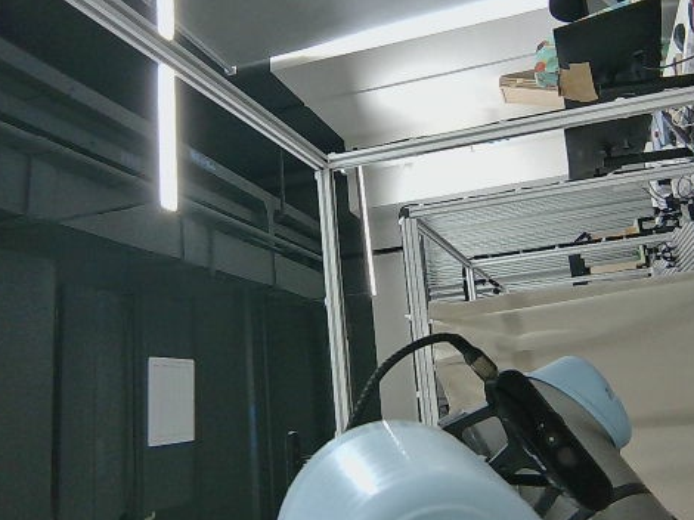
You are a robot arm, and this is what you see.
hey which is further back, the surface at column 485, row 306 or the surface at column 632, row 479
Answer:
the surface at column 485, row 306
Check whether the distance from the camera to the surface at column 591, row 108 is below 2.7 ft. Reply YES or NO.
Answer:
NO
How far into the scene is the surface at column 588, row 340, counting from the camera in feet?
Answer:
6.2 ft
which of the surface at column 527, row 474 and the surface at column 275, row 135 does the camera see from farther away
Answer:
the surface at column 275, row 135
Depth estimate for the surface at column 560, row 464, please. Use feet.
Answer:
1.2 ft
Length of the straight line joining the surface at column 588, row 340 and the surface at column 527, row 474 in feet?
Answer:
5.2 ft
